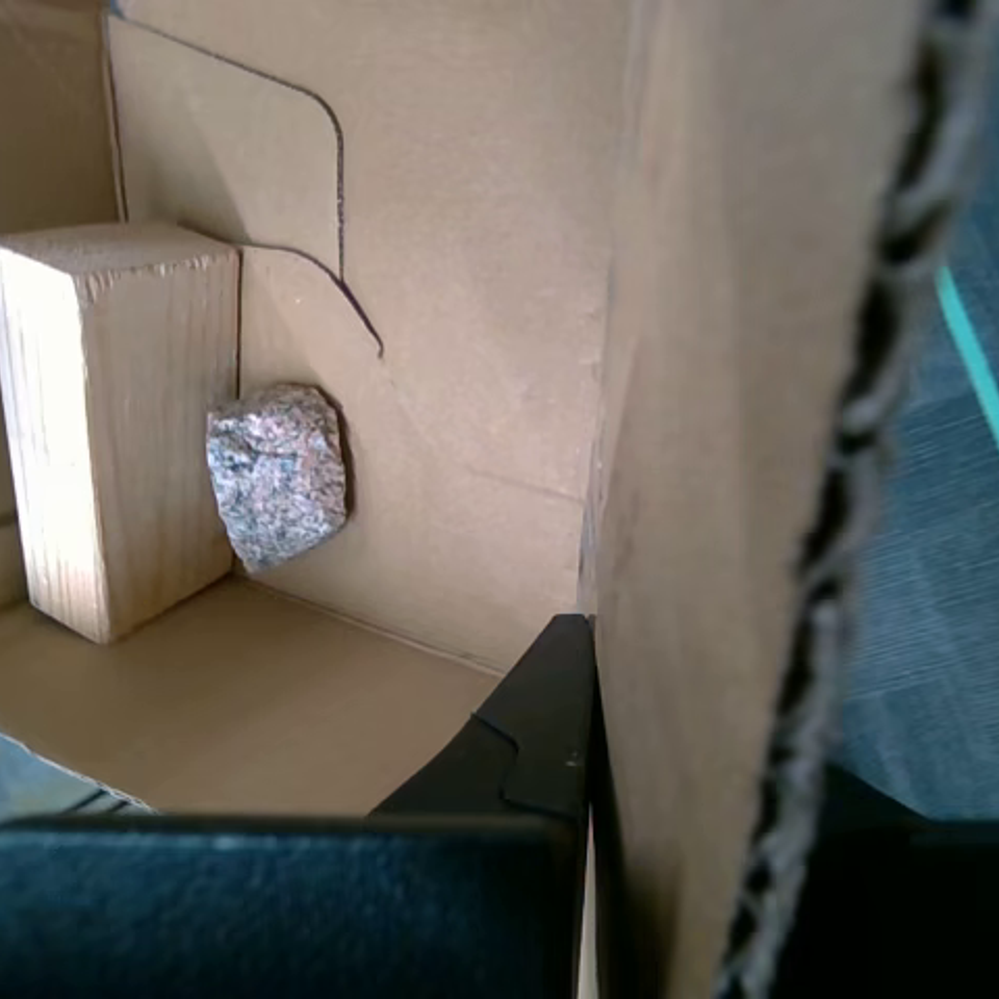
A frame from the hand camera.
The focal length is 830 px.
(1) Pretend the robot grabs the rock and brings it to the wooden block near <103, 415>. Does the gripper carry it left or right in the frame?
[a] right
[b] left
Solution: [b] left
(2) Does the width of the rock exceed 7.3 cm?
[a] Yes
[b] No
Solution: [b] No
